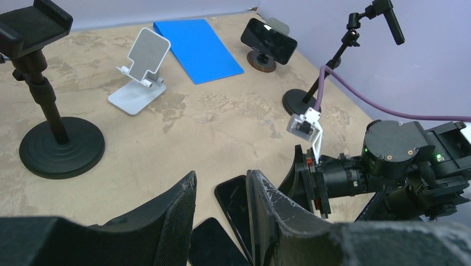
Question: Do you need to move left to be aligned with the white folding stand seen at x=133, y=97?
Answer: yep

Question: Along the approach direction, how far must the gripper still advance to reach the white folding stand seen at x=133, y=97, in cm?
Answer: 30.0

